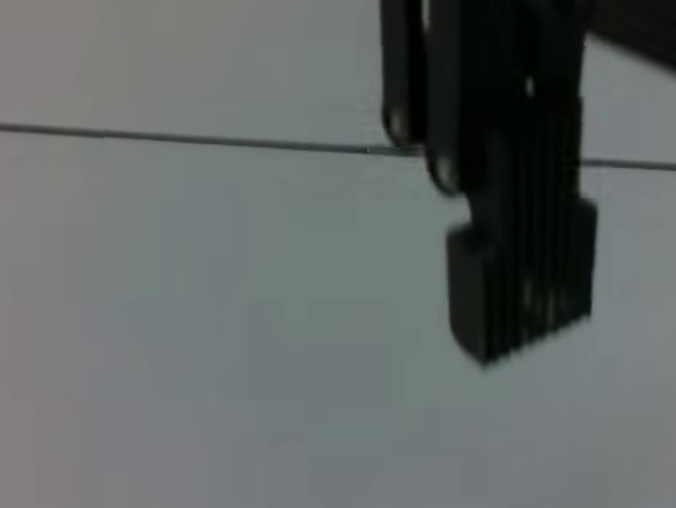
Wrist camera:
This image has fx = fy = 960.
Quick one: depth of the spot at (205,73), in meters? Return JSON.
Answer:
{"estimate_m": 0.380}
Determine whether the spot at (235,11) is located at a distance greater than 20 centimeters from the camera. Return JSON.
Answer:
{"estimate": true}
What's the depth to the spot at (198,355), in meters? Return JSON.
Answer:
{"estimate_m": 0.371}
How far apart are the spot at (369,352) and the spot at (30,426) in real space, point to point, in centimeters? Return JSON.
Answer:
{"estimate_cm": 13.3}
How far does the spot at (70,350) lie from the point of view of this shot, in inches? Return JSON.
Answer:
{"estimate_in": 14.3}
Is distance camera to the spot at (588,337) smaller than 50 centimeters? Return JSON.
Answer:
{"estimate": true}
